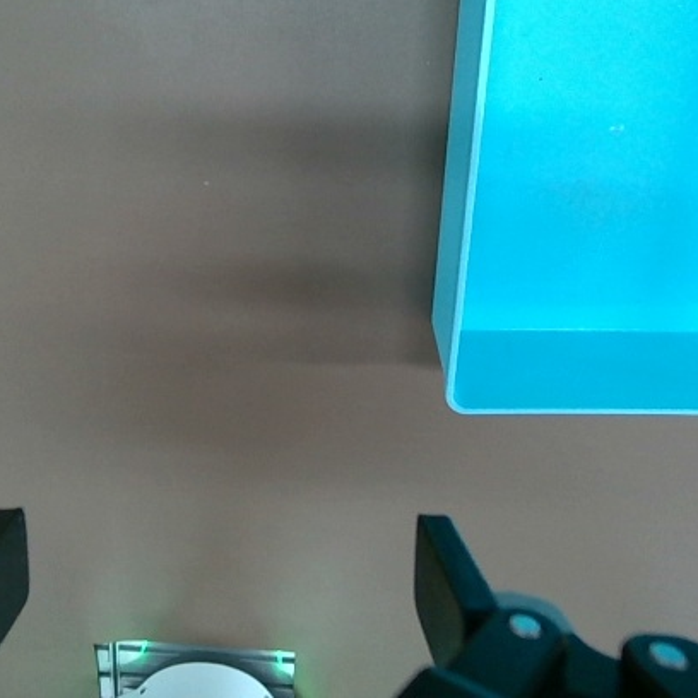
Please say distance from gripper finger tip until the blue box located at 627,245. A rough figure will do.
roughly 42 centimetres
